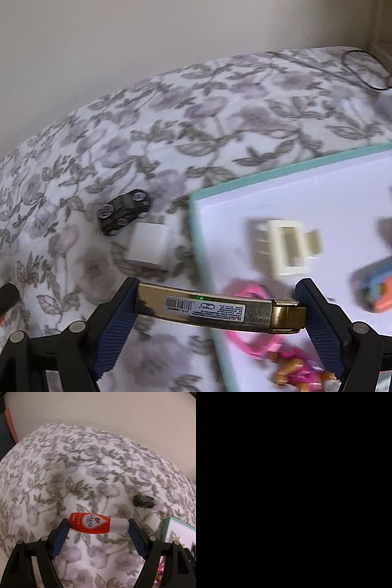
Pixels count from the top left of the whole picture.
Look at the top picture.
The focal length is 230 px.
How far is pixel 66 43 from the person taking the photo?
34.8 centimetres

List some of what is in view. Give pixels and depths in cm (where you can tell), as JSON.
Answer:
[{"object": "flat gold case", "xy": [212, 307], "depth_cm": 9.3}, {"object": "black toy car", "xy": [124, 211], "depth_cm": 25.8}, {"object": "green-rimmed tray", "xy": [205, 253]}, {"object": "white charger", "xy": [150, 247], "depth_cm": 22.4}]

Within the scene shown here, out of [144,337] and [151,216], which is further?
[151,216]

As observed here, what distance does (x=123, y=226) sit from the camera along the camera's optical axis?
27.0 centimetres

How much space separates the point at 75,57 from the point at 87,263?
1.351 feet

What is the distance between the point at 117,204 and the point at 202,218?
0.327ft

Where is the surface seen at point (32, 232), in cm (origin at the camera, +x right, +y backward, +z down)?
(-26.9, -30.9, 5.2)

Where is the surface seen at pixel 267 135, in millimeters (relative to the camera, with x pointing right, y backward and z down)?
(91, -285, -79)

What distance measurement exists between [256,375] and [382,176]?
0.265m

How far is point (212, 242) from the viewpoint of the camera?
0.233 meters

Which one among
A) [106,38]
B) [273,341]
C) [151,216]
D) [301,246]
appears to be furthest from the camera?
[106,38]

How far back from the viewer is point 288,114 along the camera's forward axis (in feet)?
0.973

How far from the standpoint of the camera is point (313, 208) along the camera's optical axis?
0.731ft

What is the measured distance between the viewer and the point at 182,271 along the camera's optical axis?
9.03 inches

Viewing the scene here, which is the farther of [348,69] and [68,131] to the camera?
[68,131]

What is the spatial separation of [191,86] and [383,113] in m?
0.328

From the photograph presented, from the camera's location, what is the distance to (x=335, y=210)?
0.705 ft

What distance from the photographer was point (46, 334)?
0.225 m
